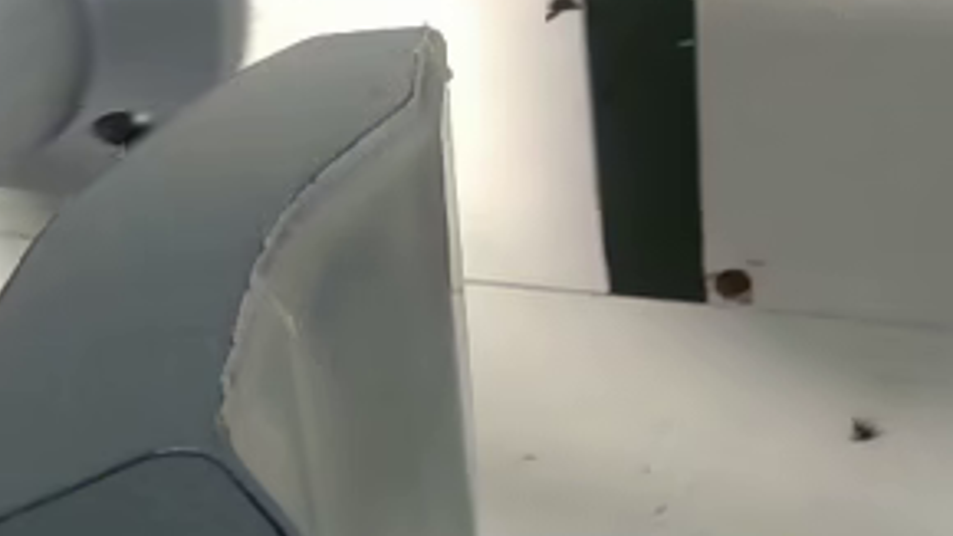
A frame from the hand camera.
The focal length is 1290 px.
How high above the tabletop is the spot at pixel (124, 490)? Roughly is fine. around 16 cm
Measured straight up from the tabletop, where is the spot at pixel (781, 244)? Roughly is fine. around 0 cm
